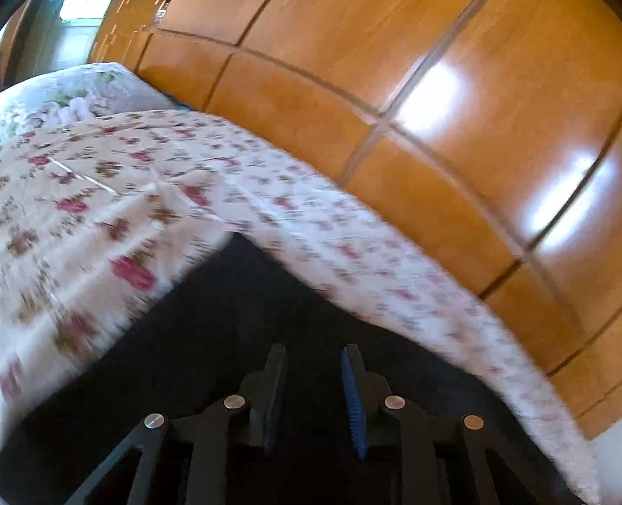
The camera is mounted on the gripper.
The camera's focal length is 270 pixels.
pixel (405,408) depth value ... 6.8 cm
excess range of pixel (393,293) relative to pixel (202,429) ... 24.6 cm
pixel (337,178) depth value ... 51.5 cm
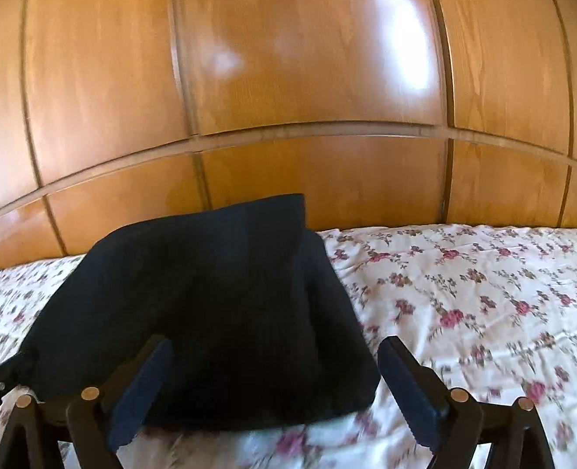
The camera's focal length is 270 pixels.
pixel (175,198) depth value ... 40.5 cm
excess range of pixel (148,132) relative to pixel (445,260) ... 7.3 cm
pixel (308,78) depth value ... 32.5 cm
